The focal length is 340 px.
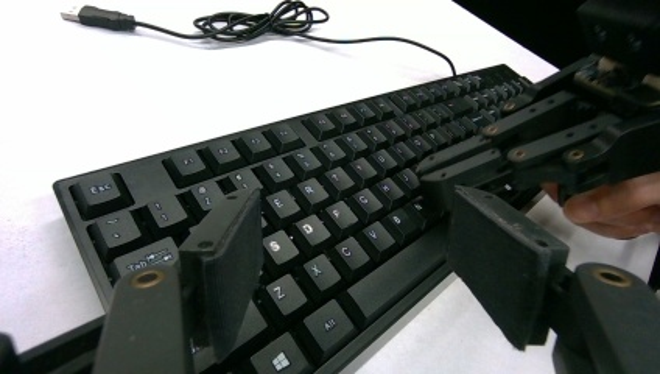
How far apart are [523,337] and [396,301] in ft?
0.284

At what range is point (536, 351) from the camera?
175 mm

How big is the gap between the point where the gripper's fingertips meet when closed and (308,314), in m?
0.056

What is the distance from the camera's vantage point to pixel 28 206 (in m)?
0.149

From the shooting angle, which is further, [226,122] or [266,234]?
[226,122]

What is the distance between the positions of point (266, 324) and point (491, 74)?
0.344 metres

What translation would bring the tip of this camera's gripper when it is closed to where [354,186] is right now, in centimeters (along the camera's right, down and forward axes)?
(0.4, -0.8, 7.3)

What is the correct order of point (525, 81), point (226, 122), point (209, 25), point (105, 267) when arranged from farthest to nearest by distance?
1. point (525, 81)
2. point (209, 25)
3. point (226, 122)
4. point (105, 267)

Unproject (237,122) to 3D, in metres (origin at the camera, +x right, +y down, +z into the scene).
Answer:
(-0.061, -0.043, 0.223)

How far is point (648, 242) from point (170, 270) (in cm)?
35.5

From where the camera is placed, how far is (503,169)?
177 millimetres

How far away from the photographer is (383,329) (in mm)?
145

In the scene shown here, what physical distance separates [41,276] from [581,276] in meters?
0.177

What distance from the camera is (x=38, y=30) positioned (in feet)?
0.739

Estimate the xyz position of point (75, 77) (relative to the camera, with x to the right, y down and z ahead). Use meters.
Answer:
(-0.157, -0.068, 0.207)

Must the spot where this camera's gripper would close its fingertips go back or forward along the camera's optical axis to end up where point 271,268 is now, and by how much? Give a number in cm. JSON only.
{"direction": "forward", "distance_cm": 3.1}

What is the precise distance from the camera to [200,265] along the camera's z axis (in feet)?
0.217

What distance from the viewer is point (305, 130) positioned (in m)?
0.208

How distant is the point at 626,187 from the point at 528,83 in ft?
0.784

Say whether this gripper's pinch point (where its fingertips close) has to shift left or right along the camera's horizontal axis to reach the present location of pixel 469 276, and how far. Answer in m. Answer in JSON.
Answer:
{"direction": "right", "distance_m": 0.027}

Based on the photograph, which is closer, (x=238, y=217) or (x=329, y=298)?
(x=238, y=217)

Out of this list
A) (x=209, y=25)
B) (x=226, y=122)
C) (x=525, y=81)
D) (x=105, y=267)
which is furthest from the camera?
(x=525, y=81)

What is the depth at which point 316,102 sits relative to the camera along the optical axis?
26.4 cm

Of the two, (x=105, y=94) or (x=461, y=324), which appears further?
(x=105, y=94)

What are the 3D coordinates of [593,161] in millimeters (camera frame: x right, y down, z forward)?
(118, -12, 149)

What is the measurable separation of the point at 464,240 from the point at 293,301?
75 mm

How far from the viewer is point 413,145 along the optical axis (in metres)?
0.226
